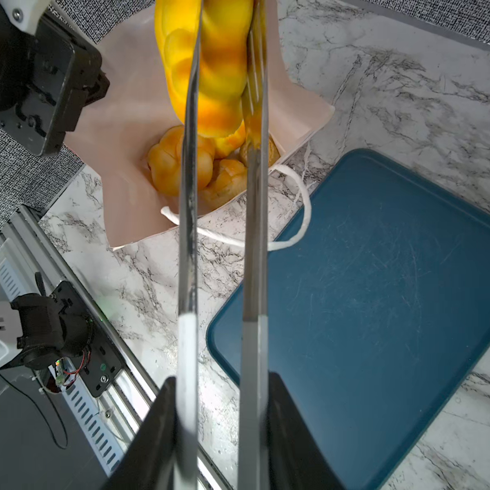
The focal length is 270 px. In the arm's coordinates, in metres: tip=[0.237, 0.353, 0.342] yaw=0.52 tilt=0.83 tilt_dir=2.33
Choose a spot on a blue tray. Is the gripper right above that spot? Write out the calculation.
Blue tray: at (408, 276)
Going straight down, the gripper lands at: (221, 394)
Gap right in the picture ≈ 0.179 m
Gap up in the picture ≈ 0.096 m
Picture right, in the arm's axes = (cos(yaw), sin(yaw)) = (cos(0.52), sin(0.52)) = (0.868, 0.497)
Picture up, in the arm's axes = (-sin(yaw), cos(yaw)) = (-0.497, 0.868)
Move = gap right · picture right + gap up · picture up = 0.179 · (0.868, 0.497) + 0.096 · (-0.497, 0.868) = (0.108, 0.172) m
Goal = tip + move = (0.237, 0.353) + (0.108, 0.172) = (0.345, 0.525) m
Length of the move = √(0.108² + 0.172²) = 0.203 m
Lined up (within 0.02 m)? 0.203 ≥ 0.02, so no
